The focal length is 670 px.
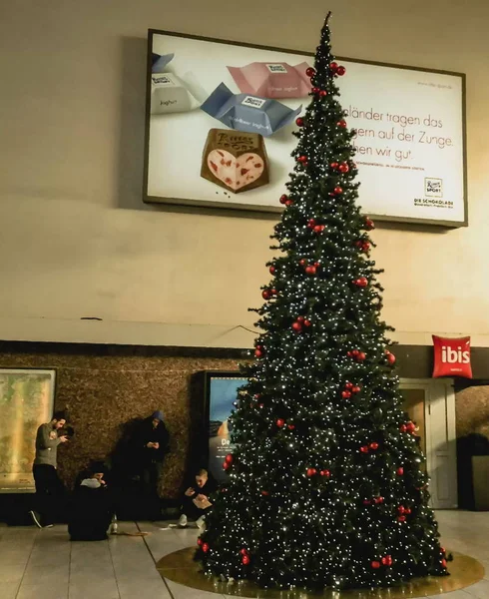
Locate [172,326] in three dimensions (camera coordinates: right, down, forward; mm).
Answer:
(-1126, 427, 10391)

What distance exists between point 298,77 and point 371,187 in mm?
2287

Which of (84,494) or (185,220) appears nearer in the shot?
(84,494)

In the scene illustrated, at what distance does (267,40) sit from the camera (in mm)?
11742

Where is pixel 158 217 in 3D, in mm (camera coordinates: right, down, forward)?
(-1402, -1338, 10844)

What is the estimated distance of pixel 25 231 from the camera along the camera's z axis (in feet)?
33.9

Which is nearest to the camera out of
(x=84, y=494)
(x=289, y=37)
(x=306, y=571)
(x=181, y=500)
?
(x=306, y=571)

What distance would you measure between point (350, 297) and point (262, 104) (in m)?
6.03

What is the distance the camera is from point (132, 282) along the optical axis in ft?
34.7

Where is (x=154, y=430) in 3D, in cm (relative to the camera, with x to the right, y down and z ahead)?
(-135, 196, 999)

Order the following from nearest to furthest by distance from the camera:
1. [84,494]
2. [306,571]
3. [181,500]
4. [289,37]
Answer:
1. [306,571]
2. [84,494]
3. [181,500]
4. [289,37]

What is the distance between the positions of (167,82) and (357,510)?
7.78 metres

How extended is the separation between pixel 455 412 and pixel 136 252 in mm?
6214

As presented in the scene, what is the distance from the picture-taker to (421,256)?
11.8 metres

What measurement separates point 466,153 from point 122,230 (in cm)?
638

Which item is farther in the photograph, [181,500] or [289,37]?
[289,37]

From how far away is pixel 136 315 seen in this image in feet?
34.5

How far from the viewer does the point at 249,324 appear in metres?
10.9

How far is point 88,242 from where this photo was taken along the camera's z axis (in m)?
10.5

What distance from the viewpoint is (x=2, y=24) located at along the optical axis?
419 inches

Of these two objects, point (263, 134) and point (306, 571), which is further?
point (263, 134)

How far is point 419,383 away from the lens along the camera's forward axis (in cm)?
1179

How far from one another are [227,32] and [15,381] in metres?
6.82
